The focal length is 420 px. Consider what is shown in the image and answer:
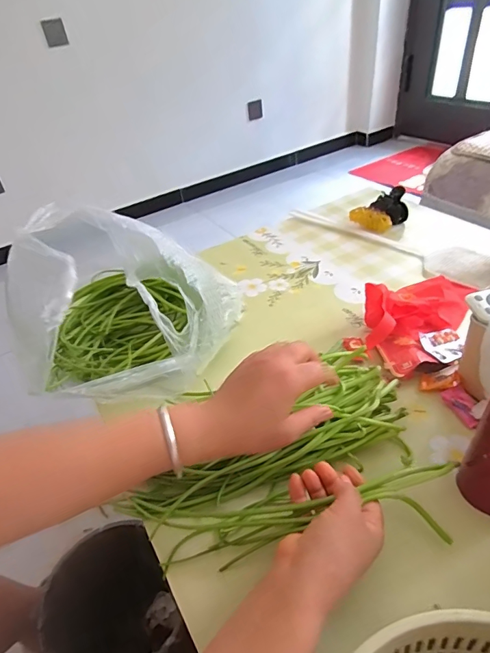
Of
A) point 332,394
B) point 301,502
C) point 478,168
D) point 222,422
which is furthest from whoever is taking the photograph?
point 478,168

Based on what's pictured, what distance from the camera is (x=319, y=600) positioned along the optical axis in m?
0.275

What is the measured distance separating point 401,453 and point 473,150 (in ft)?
3.987

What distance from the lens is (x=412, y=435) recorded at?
469 millimetres

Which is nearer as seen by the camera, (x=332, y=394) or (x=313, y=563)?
(x=313, y=563)

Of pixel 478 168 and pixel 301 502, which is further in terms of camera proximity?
pixel 478 168

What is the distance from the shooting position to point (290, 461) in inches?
16.88

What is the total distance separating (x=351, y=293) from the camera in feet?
2.338

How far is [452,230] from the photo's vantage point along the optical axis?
86.0 centimetres

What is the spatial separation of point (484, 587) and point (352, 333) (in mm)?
358

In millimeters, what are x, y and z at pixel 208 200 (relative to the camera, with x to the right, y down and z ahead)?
(-223, -738, 2581)

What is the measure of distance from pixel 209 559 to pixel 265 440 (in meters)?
0.138

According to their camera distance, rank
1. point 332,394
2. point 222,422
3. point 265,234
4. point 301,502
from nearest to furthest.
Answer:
point 222,422
point 301,502
point 332,394
point 265,234

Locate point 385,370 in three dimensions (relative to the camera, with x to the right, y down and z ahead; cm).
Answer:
(18.1, 6.0, 54.2)

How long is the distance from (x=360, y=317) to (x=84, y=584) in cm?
66.2

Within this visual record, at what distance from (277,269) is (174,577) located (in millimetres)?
561

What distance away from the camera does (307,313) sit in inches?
26.61

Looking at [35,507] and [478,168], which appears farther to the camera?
[478,168]

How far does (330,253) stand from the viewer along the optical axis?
2.724 feet

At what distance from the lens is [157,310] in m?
0.539

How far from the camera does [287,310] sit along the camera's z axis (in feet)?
2.256

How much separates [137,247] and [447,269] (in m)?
0.505

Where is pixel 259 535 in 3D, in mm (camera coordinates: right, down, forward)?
(13, 198, 375)
